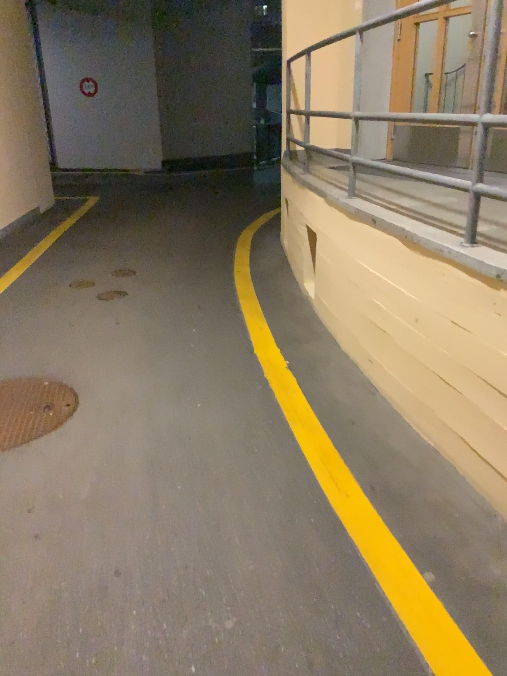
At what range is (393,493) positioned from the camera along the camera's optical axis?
7.39 ft

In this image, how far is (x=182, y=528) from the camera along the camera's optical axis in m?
2.11

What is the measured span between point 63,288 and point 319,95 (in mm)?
2623

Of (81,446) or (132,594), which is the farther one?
(81,446)

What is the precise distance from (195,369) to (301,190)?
1936 millimetres

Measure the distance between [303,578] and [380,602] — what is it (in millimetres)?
254

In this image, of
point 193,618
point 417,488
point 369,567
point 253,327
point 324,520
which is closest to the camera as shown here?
point 193,618

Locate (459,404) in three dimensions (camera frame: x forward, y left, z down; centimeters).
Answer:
(230, -85, 30)

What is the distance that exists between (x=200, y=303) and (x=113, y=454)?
2.02m

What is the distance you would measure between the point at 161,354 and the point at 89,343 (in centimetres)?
54

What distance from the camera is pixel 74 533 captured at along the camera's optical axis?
2090 millimetres

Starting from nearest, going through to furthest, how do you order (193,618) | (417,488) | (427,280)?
(193,618), (417,488), (427,280)

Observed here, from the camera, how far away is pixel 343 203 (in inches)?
133

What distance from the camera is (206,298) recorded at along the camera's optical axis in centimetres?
452

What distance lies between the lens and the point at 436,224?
2.59 meters

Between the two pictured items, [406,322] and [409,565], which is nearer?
[409,565]

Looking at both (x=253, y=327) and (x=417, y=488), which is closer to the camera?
(x=417, y=488)

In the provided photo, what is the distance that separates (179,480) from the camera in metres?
2.38

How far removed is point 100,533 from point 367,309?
182 centimetres

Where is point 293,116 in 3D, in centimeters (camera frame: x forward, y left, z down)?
(462, -34, -177)

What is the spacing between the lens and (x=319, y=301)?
408 cm

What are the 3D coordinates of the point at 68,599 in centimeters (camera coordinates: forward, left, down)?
(181, 59, 87)

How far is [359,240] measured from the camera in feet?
10.4
